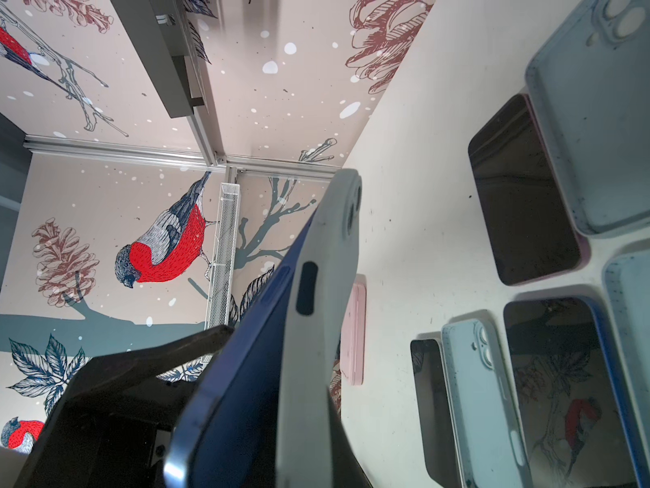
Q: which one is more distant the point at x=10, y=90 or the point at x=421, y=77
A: point at x=10, y=90
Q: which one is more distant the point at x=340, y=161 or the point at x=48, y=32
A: point at x=340, y=161
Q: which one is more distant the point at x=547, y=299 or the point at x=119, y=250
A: point at x=119, y=250
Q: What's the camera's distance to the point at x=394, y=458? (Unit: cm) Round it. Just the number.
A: 45
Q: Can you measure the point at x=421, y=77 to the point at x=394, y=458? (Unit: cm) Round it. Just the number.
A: 55
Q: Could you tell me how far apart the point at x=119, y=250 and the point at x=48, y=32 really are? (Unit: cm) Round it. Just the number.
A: 49
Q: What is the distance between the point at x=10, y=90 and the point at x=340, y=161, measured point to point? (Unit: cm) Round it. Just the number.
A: 84
